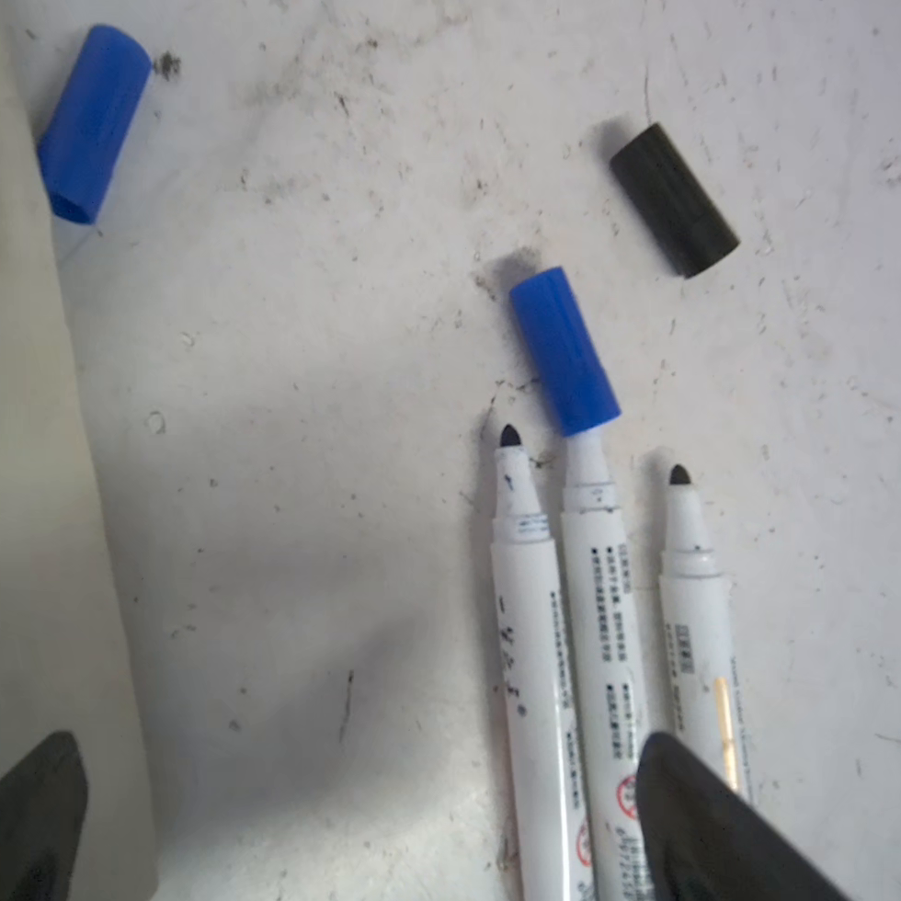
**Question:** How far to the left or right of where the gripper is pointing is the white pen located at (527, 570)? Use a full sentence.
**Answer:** Compared with the fingertips, the white pen located at (527, 570) sits off to the side by 3.4 cm right.

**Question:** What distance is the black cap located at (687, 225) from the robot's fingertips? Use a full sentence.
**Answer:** Distance from the claw tips to the black cap located at (687, 225) is estimated at 13.2 cm.

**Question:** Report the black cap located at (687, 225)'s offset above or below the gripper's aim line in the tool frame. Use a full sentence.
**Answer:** In the gripper's frame, the vertical correction needed to align with the black cap located at (687, 225) is 6.0 cm up.

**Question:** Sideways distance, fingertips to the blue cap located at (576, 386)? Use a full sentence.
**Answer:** I need to move sideways to line up with the blue cap located at (576, 386), and the move is 4.7 cm right.

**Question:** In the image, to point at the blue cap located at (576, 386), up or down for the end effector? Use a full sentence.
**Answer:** To line up on the blue cap located at (576, 386), the camera view shows the gripper should go up.

